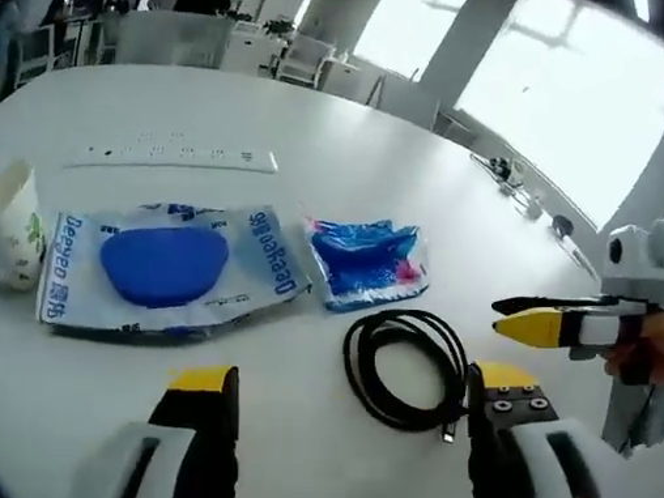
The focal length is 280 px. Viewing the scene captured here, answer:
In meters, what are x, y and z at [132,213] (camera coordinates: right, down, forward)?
(-0.187, -0.032, 0.207)

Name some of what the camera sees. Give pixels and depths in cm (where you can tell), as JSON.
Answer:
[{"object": "white power strip", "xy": [171, 157], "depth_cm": 28.9}, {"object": "coiled black cable", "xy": [407, 367]}, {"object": "paper cup", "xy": [8, 220]}, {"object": "white table", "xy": [358, 171], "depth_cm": 45.4}]

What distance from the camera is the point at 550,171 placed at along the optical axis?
1.567 metres

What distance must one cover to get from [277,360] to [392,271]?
0.161 m

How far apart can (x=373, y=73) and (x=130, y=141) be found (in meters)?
3.575

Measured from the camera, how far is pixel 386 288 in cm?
27.2

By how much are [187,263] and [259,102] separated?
492 mm

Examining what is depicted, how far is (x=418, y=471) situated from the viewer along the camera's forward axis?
14.3cm

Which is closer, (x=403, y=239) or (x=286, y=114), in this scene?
(x=403, y=239)

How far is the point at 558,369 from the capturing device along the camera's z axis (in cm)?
27.7

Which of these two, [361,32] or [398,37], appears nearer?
[398,37]

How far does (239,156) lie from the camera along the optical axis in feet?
1.139

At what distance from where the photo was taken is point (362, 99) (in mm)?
3093

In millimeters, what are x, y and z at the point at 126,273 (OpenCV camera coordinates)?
(-151, 18, 159)

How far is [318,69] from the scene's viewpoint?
269.1 centimetres

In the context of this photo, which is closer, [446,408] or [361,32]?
[446,408]

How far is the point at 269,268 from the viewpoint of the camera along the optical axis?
0.214 metres

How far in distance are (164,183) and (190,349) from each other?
7.44 inches
